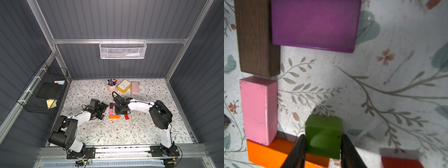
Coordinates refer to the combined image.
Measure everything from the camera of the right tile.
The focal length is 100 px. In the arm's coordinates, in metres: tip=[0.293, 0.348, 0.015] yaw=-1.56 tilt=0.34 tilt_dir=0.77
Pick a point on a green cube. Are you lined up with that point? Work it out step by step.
Green cube: pixel (323, 127)
Spot straight below the gripper: (325, 140)
Gap right in the picture ≈ 0.001 m
Gap up in the picture ≈ 0.019 m
Picture right, in the arm's axes = (cos(yaw), sin(yaw)) = (cos(-1.56), sin(-1.56)) = (0.011, -1.000)
Picture up, in the arm's axes = (-sin(yaw), cos(yaw)) = (1.000, 0.011)
Move = gap right × picture right + gap up × picture up = 0.001 × (0.011, -1.000) + 0.019 × (1.000, 0.011) = (0.019, -0.001) m
New position = tip + move = (0.293, 0.348) + (0.019, -0.001) = (0.312, 0.347) m
Distance to move = √(0.019² + (-0.001)²) = 0.019 m
Lined up (within 0.02 m)? 0.019 < 0.02, so yes
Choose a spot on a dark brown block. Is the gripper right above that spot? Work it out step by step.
Dark brown block: pixel (255, 34)
Spot straight below the gripper: (325, 140)
Gap right in the picture ≈ -0.052 m
Gap up in the picture ≈ 0.086 m
Picture right, in the arm's axes = (cos(yaw), sin(yaw)) = (cos(-1.56), sin(-1.56)) = (0.011, -1.000)
Picture up, in the arm's axes = (-sin(yaw), cos(yaw)) = (1.000, 0.011)
Move = gap right × picture right + gap up × picture up = -0.052 × (0.011, -1.000) + 0.086 × (1.000, 0.011) = (0.085, 0.053) m
New position = tip + move = (0.293, 0.348) + (0.085, 0.053) = (0.378, 0.401) m
Distance to move = √(0.085² + 0.053²) = 0.100 m
Lined up (within 0.02 m)? 0.100 ≥ 0.02, so no
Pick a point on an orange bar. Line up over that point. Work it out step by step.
Orange bar: pixel (271, 155)
Spot straight below the gripper: (325, 140)
Gap right in the picture ≈ -0.054 m
Gap up in the picture ≈ -0.021 m
Picture right, in the arm's axes = (cos(yaw), sin(yaw)) = (cos(-1.56), sin(-1.56)) = (0.011, -1.000)
Picture up, in the arm's axes = (-sin(yaw), cos(yaw)) = (1.000, 0.011)
Move = gap right × picture right + gap up × picture up = -0.054 × (0.011, -1.000) + (-0.021) × (1.000, 0.011) = (-0.022, 0.054) m
New position = tip + move = (0.293, 0.348) + (-0.022, 0.054) = (0.271, 0.402) m
Distance to move = √((-0.022)² + 0.054²) = 0.058 m
Already lined up (within 0.02 m)? 0.058 ≥ 0.02, so no
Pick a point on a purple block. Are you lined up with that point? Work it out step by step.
Purple block: pixel (315, 23)
Spot straight below the gripper: (325, 140)
Gap right in the picture ≈ -0.005 m
Gap up in the picture ≈ 0.090 m
Picture right, in the arm's axes = (cos(yaw), sin(yaw)) = (cos(-1.56), sin(-1.56)) = (0.011, -1.000)
Picture up, in the arm's axes = (-sin(yaw), cos(yaw)) = (1.000, 0.011)
Move = gap right × picture right + gap up × picture up = -0.005 × (0.011, -1.000) + 0.090 × (1.000, 0.011) = (0.090, 0.006) m
New position = tip + move = (0.293, 0.348) + (0.090, 0.006) = (0.383, 0.354) m
Distance to move = √(0.090² + 0.006²) = 0.090 m
Lined up (within 0.02 m)? 0.090 ≥ 0.02, so no
